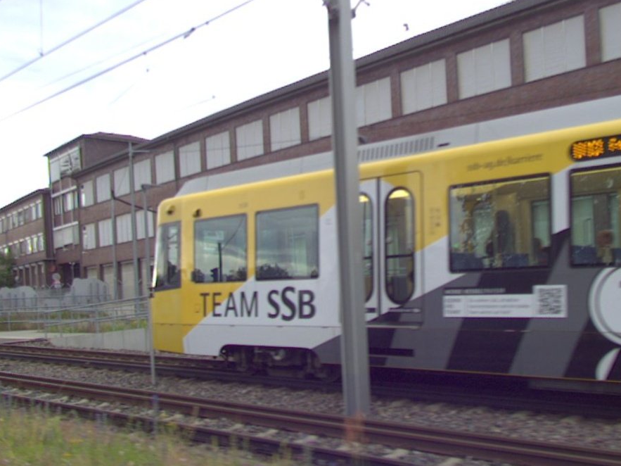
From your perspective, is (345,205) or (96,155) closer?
(345,205)

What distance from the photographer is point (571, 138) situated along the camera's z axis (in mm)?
8437

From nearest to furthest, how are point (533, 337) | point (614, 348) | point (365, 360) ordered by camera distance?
point (614, 348)
point (533, 337)
point (365, 360)

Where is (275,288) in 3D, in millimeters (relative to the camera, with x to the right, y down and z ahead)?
(-579, 903, 11648)

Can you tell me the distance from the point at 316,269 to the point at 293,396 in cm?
257

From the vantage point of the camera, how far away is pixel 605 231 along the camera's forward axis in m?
9.47

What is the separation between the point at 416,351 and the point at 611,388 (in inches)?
105

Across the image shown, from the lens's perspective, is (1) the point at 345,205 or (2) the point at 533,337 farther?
(1) the point at 345,205

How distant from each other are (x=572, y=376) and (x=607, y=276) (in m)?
1.23

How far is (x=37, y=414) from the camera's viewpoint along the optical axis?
10606 millimetres

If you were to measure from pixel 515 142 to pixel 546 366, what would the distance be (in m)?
2.77

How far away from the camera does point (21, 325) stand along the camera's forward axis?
3538 centimetres

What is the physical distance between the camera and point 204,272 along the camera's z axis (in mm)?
13531

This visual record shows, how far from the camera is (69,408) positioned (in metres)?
11.5

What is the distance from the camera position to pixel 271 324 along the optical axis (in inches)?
460

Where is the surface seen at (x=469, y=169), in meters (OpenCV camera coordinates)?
(2.12, -0.81, 9.35)

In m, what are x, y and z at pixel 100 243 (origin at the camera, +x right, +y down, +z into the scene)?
(-21.33, 1.19, 72.33)

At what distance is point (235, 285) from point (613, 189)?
7154mm

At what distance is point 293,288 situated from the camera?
1137 centimetres

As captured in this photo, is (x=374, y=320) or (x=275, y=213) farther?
(x=275, y=213)

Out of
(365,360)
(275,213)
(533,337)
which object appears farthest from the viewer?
(275,213)

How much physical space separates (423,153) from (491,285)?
91.4 inches

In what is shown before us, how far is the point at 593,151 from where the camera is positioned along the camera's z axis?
27.1 ft
